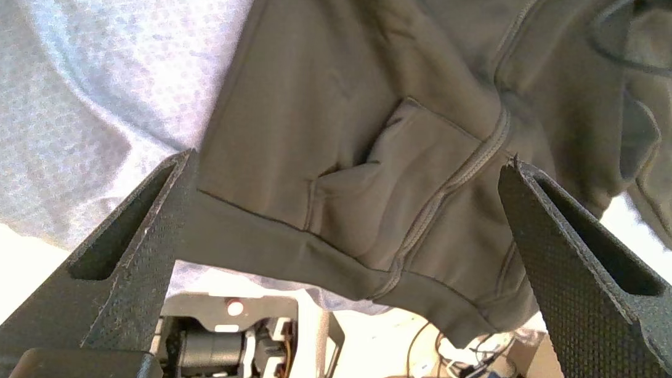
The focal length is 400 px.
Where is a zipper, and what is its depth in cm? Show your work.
Position in the image: (488, 148)
Opposite edges: (368, 298), (510, 114)
Span in the image = √((510 - 368)² + (298 - 114)²) = 232 px
Physical span ≈ 22.6 cm
Distance = focal length × physical span / span in the image = 400 × 22.6 / 232 = 39.0 cm
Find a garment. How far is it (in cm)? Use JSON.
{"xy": [417, 72], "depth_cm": 33.6}
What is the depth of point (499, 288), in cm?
43.6
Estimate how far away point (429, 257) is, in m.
0.429
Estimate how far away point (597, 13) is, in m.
0.377
